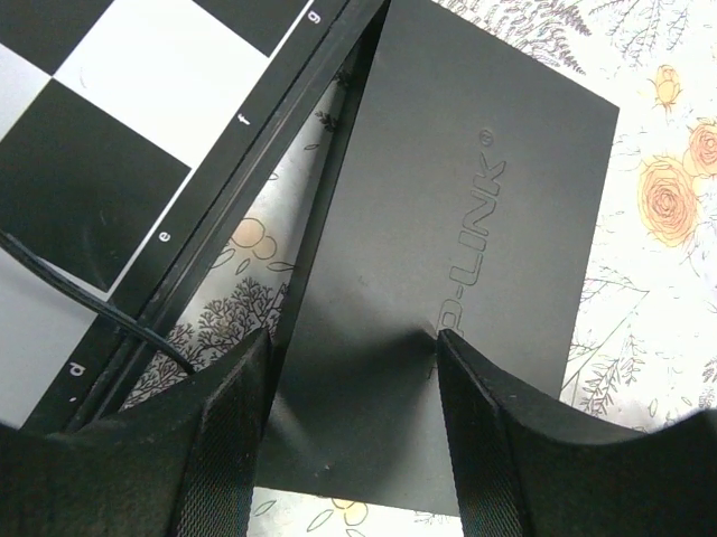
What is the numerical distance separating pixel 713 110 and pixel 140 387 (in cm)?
28.7

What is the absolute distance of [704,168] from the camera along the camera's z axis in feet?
0.769

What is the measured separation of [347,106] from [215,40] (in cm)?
4.9

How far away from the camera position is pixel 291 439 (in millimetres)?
134

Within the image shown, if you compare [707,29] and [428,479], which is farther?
[707,29]

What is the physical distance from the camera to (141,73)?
11.4 cm

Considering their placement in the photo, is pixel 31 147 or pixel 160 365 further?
pixel 160 365

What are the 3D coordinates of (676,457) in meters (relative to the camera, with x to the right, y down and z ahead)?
(0.027, 0.016, 0.040)

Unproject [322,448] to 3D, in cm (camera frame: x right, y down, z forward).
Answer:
(-1.0, 5.1, 13.7)

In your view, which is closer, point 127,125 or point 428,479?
point 127,125

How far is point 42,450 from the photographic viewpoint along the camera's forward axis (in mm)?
43

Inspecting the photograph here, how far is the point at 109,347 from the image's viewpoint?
0.110 m

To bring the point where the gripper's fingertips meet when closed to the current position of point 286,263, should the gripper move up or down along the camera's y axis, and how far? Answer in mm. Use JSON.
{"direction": "up", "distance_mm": 22}

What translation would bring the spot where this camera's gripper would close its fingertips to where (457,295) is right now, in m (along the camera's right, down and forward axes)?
(0.032, -0.012, 0.005)

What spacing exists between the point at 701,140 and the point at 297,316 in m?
0.225

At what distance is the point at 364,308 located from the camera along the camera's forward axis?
14.3 cm

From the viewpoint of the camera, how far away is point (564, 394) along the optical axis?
0.199 m

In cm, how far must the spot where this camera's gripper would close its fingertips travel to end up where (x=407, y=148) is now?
6.0

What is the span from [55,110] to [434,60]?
10.9 centimetres

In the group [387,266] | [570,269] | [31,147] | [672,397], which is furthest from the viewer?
[672,397]

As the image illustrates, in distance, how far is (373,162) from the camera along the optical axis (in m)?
0.147

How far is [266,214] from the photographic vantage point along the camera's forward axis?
0.161m

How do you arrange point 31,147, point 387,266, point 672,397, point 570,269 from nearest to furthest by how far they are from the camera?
point 31,147
point 387,266
point 570,269
point 672,397

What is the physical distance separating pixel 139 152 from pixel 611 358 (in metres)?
0.200

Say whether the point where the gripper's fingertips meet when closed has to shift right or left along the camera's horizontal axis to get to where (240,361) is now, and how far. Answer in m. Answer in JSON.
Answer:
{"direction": "left", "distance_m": 0.027}

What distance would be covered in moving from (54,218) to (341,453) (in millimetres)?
95

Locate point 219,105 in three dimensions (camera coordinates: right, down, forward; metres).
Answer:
(-0.035, -0.041, 0.120)
